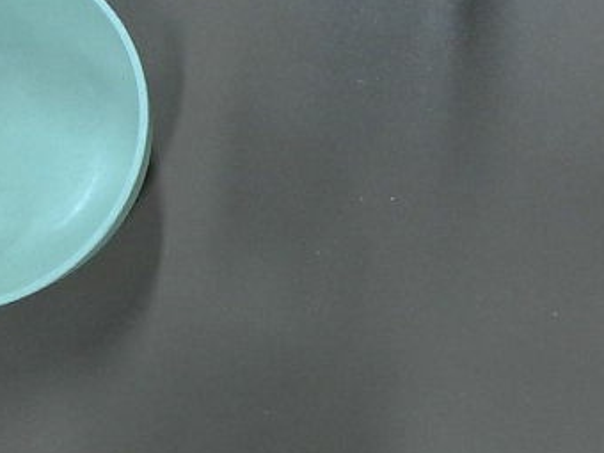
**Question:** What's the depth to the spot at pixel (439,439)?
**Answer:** That's 333 mm.

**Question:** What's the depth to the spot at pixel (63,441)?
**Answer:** That's 349 mm.

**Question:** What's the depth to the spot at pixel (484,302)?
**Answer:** That's 338 mm.

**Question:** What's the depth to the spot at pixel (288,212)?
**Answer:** That's 351 mm.

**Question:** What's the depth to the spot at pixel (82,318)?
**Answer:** That's 355 mm.

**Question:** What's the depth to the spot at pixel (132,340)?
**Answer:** That's 351 mm.

